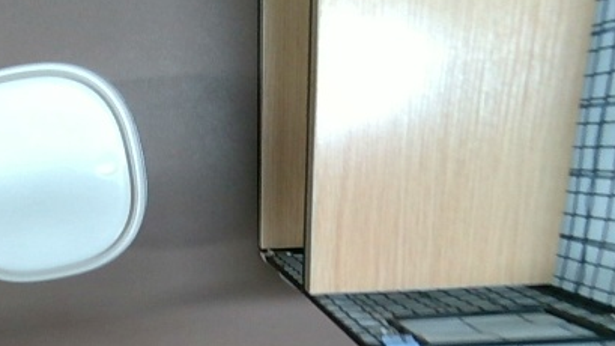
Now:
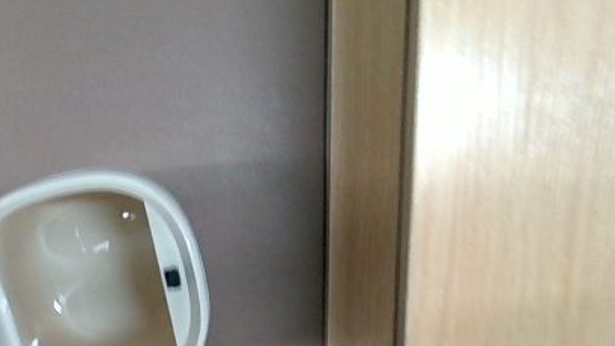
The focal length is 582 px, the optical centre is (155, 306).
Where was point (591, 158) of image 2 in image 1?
[461, 46]
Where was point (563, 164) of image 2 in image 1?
[438, 50]
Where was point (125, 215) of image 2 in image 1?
hidden
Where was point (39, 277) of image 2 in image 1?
hidden
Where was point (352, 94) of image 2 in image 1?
[281, 9]
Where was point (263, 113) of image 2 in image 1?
[203, 27]
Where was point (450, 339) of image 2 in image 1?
[349, 202]
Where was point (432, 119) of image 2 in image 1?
[332, 8]
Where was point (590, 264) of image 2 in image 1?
[461, 137]
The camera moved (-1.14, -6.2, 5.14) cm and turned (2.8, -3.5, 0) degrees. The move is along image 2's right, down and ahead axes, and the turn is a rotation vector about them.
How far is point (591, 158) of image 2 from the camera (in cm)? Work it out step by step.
Match in image 1: (461, 46)
Lens distortion: too large to triangulate
Estimated depth ≈ 26.7 cm
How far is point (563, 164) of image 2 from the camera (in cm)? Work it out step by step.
Match in image 1: (438, 50)
Lens distortion: small
Without the rotation = (438, 50) rotated by (-2.8, 3.5, 0) degrees = (477, 76)
Parallax in y = 76 - 164 = -88 px
Pixels from centre = 76 - 306 = -230 px
Depth = (focal length * move down - pixels from centre * move ahead) / parallax = (582 * (-6.2) - (-230) * 5.14) / (-88) = (-3608.4 - (-1182.2)) / (-88) = -2426.2 / (-88) = 27.6 cm
